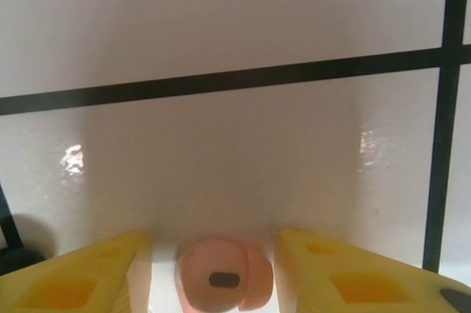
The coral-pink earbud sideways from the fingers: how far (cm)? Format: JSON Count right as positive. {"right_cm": 0.2}
